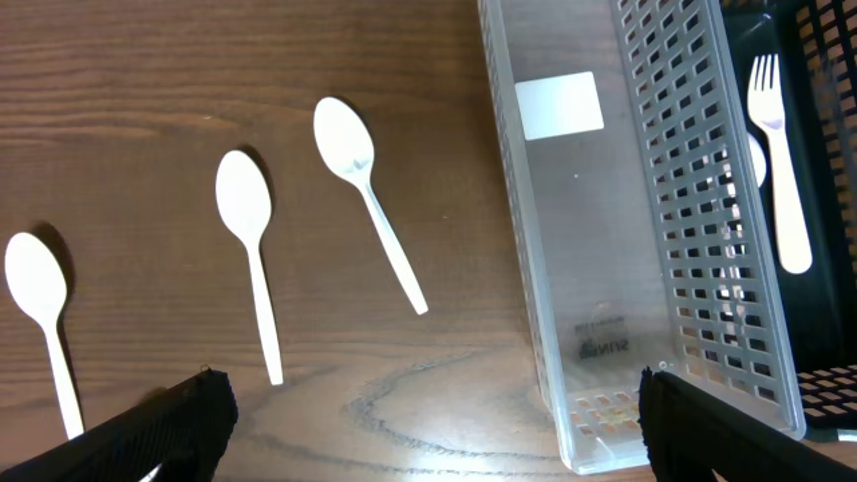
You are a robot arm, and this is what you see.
distance from fingertips to the white plastic spoon at pixel (34, 273) (centimeters)	35.3
fingertip-to-white fork at pixel (766, 109) distance (centimeters)	35.7
